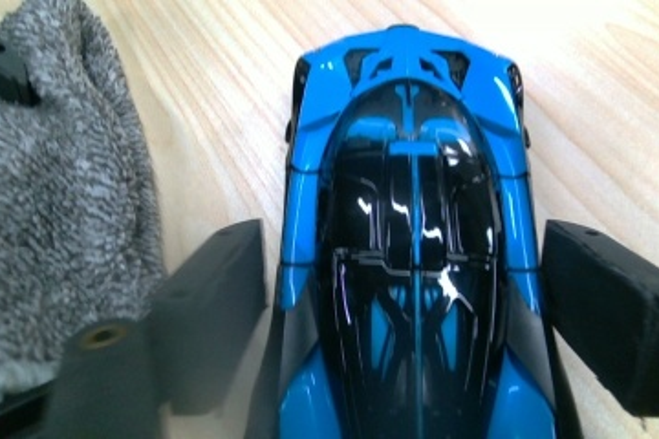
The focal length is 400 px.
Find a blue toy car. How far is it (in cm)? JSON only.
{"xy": [429, 363], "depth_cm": 6.8}
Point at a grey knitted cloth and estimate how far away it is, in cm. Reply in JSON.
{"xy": [70, 229], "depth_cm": 10.3}
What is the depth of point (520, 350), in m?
0.075
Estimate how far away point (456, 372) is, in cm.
6.9
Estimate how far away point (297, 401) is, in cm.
6.8
